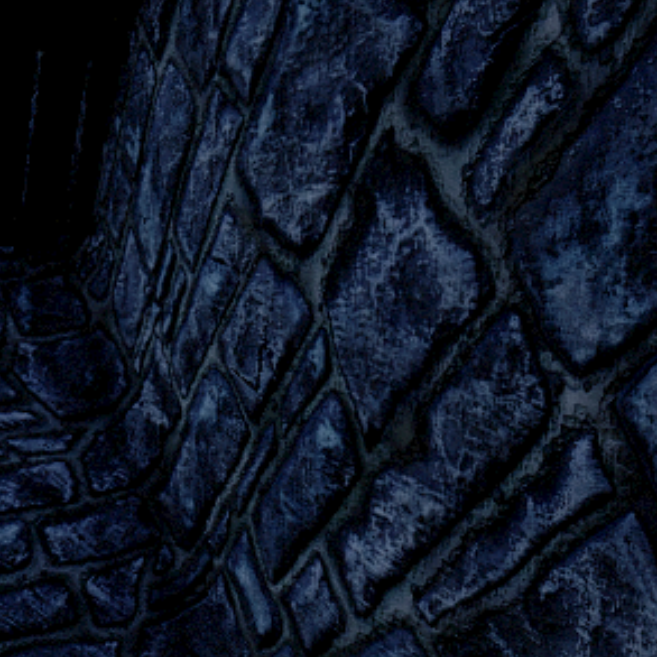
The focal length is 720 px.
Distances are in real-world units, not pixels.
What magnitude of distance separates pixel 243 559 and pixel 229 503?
31 cm

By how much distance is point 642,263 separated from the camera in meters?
1.78

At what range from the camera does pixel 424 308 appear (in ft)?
7.92

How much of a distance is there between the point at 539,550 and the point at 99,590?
3.09 metres

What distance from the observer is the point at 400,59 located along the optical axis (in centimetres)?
254

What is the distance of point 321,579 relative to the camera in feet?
9.65

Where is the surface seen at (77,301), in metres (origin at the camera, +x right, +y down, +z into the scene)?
(-1.98, -0.18, 5.63)

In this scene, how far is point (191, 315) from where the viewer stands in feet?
13.3

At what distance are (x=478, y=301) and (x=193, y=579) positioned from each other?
275cm

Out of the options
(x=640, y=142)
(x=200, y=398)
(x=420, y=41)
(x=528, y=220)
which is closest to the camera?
(x=640, y=142)

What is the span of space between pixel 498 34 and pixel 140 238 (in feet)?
10.0

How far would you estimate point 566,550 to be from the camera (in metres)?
1.92

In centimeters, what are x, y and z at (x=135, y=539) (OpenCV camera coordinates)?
(-125, 137, 440)

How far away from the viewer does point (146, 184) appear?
457 cm

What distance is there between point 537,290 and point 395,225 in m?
0.66

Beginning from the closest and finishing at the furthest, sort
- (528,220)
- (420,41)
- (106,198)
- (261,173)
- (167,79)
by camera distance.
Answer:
(528,220) → (420,41) → (261,173) → (167,79) → (106,198)

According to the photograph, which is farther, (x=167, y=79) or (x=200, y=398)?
(x=167, y=79)

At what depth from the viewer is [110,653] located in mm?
3884

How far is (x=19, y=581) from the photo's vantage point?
3.98 m

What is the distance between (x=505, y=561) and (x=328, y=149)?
1659mm

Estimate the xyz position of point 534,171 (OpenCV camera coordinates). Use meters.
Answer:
(0.54, -0.39, 2.06)

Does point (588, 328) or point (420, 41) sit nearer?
point (588, 328)

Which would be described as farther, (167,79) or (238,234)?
(167,79)
